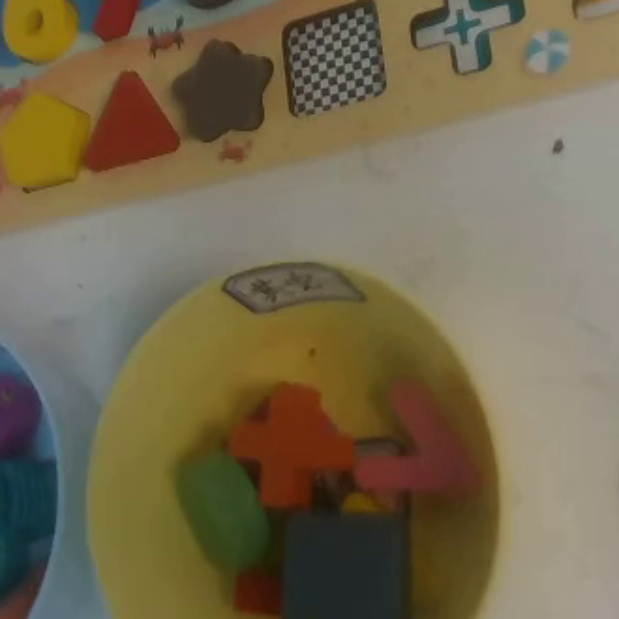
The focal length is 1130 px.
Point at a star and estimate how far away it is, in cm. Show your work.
Location: (220, 90)
Edge pixels: (210, 141), (230, 43)
Apparent size = √((230 − 210)² + (141 − 43)²) = 100 px
True size ≈ 3.5 cm
Distance from the camera = focal length × true size ÷ apparent size = 1130 × 3.5 ÷ 100 = 39.5 cm
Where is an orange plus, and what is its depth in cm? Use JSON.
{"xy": [295, 443], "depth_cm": 32.0}
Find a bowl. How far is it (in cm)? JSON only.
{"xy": [323, 327], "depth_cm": 33.9}
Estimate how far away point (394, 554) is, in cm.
29.1
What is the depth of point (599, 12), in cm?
33.4
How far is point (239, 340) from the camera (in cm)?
34.3
